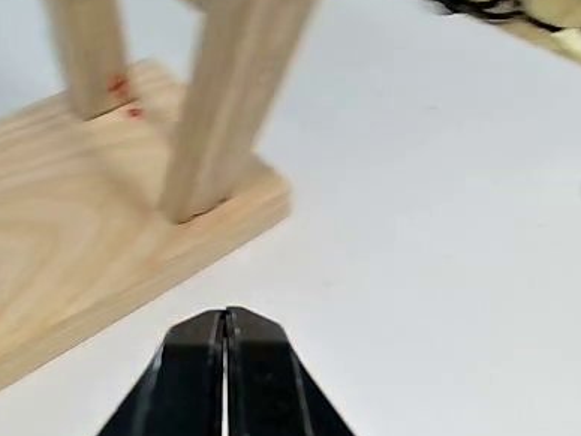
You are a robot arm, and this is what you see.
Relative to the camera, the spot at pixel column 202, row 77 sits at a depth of 17 centimetres.
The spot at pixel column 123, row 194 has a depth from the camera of 24 centimetres.
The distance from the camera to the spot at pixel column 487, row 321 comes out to 25 centimetres.
